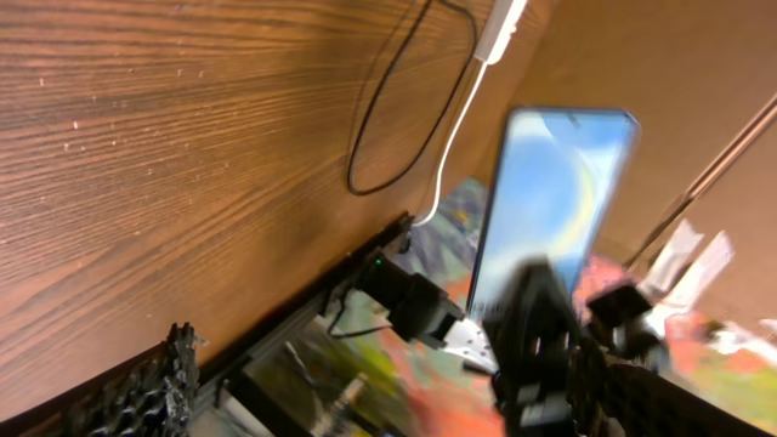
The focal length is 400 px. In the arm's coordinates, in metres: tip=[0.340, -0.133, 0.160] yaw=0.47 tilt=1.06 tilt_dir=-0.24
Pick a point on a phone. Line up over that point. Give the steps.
Phone: at (565, 145)
Where the gripper would land: (13, 63)
Gap right in the image ≈ 0.162 m
Gap up in the image ≈ -0.073 m
Image right, in the arm's axes = (cos(yaw), sin(yaw)) = (cos(0.47), sin(0.47)) = (0.892, 0.453)
Image up, in the arm's axes = (-sin(yaw), cos(yaw)) = (-0.453, 0.892)
Move = gap right × image right + gap up × image up = 0.162 × (0.892, 0.453) + (-0.073) × (-0.453, 0.892) = (0.178, 0.008) m
New position = tip + move = (0.340, -0.133) + (0.178, 0.008) = (0.518, -0.125) m
Distance to move = √(0.178² + 0.008²) = 0.178 m
Lined up before moving (within 0.02 m)? 0.178 ≥ 0.02, so no
